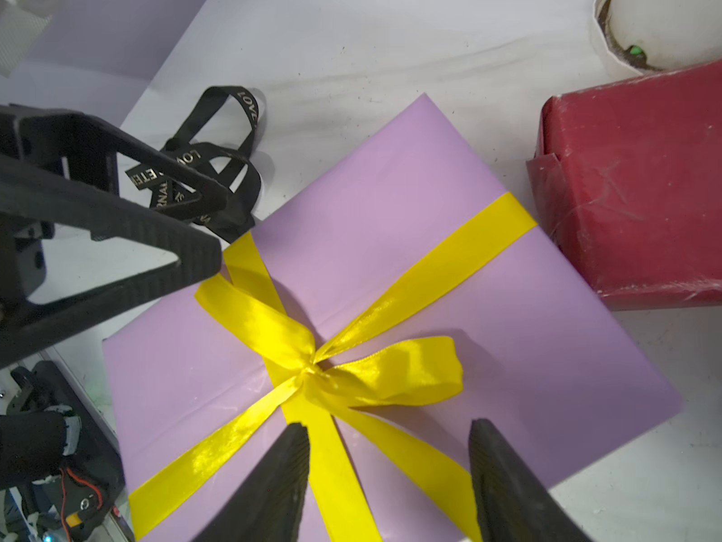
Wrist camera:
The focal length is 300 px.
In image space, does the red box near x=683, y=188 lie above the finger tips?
Yes.
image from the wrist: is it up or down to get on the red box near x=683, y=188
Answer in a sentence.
It's up.
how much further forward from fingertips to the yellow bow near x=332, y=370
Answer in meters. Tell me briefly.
0.037 metres forward.
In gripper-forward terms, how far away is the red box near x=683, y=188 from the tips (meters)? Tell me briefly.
Roughly 0.110 metres.
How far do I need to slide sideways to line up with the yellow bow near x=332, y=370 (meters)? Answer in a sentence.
I'd say 0.024 metres to the left.
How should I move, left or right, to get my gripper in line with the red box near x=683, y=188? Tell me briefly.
Looks like right.
